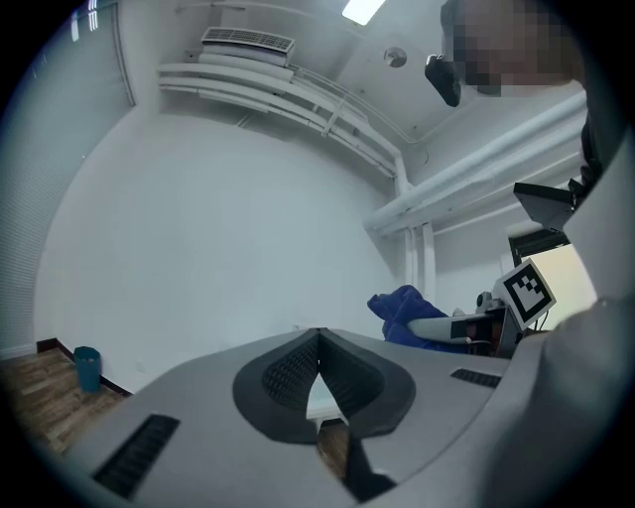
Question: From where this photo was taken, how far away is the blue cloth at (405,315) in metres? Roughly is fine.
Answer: approx. 0.17 meters

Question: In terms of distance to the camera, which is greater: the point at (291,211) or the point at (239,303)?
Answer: the point at (291,211)

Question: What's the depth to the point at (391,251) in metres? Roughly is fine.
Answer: approx. 1.61 meters

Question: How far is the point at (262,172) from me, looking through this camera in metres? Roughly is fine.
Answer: approx. 1.17 meters

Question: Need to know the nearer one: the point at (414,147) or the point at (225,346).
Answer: the point at (225,346)

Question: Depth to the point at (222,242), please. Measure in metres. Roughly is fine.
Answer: approx. 0.95 meters

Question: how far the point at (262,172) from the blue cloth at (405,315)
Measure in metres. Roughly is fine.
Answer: approx. 1.42 meters

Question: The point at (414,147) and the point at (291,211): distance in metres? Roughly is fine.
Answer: approx. 1.72 meters

